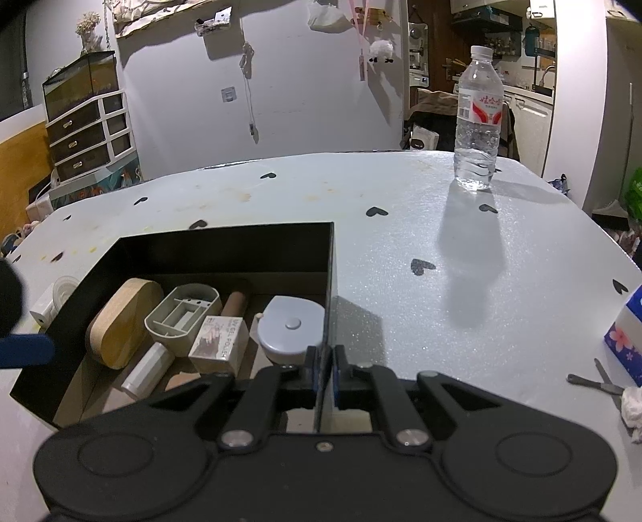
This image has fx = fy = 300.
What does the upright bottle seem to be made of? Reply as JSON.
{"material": "clear plastic"}

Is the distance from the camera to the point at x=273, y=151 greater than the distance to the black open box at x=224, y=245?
yep

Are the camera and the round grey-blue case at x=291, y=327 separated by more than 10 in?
nope

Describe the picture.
A black gripper reaches over a white table towards an open box of small items, with a water bottle standing further back and a room with a kitchen area behind.

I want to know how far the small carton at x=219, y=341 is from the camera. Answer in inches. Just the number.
7.4

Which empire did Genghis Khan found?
The Mongol Empire

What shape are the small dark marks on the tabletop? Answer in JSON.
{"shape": "heart"}

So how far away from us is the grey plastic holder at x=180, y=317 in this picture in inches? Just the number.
8.6

